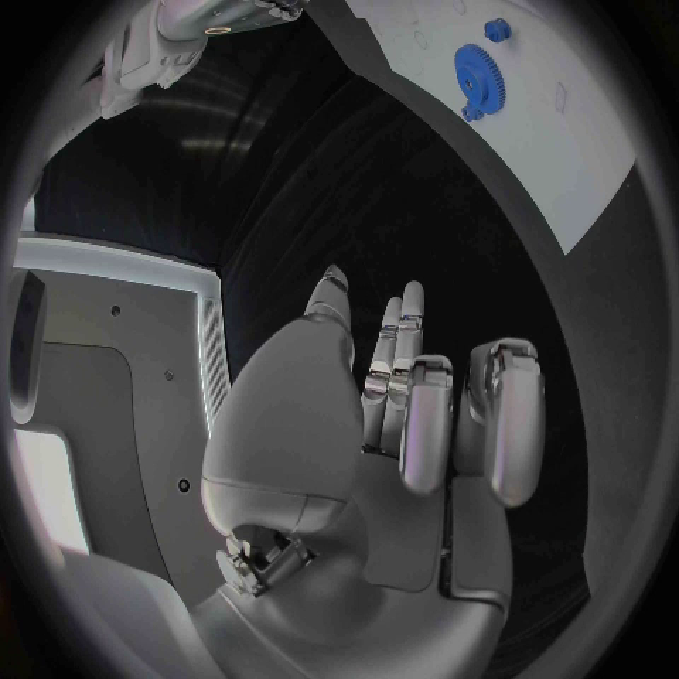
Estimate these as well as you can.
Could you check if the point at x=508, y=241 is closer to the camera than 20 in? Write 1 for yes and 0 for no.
1
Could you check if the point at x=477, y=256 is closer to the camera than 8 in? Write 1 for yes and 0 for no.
0
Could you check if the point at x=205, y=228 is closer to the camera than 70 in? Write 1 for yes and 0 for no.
1
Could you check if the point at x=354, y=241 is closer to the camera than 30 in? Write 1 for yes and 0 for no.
1
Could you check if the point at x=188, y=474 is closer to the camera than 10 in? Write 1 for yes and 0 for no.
0
